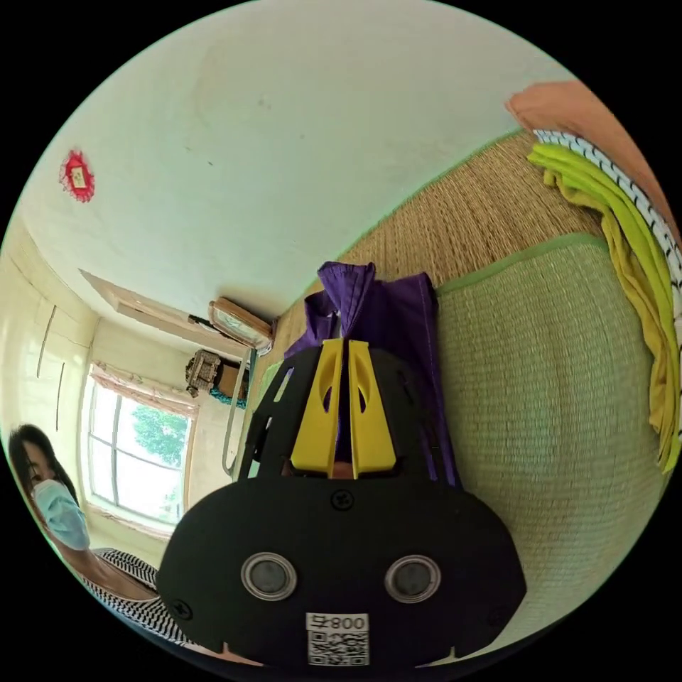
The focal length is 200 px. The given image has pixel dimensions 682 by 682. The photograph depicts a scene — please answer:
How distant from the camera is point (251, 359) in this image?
1.142m

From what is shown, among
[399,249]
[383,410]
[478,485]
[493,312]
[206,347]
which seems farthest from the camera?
[206,347]

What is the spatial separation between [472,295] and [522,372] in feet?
0.303

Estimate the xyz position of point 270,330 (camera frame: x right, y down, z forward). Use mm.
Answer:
(-340, -66, 868)

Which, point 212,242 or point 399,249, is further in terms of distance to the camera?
point 212,242

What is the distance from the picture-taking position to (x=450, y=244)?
215mm

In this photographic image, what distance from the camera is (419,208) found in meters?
0.275

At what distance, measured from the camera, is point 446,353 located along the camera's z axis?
0.616 ft

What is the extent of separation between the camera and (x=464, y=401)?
15.8cm

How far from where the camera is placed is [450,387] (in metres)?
0.173

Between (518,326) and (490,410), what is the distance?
7.6 centimetres

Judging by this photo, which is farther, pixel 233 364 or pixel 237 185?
pixel 233 364

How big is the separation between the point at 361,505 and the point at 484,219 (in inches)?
11.30

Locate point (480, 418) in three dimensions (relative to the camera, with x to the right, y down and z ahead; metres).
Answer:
(0.117, 0.063, 0.140)

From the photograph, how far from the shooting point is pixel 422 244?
0.256 metres

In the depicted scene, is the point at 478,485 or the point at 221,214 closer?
the point at 478,485

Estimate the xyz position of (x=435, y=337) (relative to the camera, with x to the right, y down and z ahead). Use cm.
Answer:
(9.9, -0.8, 20.4)

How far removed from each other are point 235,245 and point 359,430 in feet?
1.964

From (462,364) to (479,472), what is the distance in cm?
10.0

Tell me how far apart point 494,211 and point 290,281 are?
1.906 ft

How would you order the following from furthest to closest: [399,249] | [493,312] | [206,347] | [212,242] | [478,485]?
[206,347] → [212,242] → [399,249] → [493,312] → [478,485]

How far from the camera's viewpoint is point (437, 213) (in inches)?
9.47

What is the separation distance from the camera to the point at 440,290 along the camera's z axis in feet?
0.697
